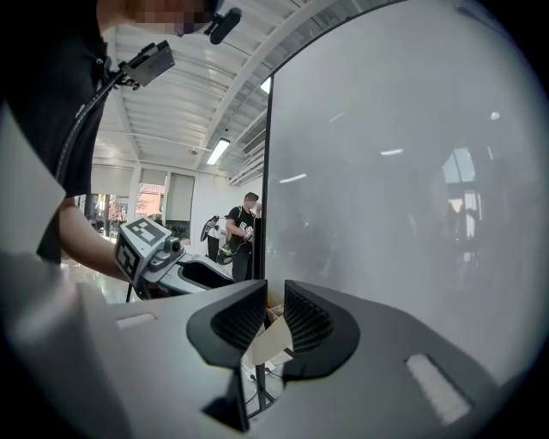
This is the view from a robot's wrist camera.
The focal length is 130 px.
### In this photo, does point <251, 141> lie less than 3 m from the point the shot was taken from?
A: Yes
B: No
A

### In this photo, does point <215, 187> lie less than 1.7 m from the point the shot was taken from?
A: No
B: Yes
A

### In this photo, does point <173, 225> lie less than 5.6 m from the point the shot was taken from?
A: Yes
B: No
A

### In this photo, does point <332, 260> lie less than 0.1 m from the point the shot was taken from?
A: Yes
B: No
B

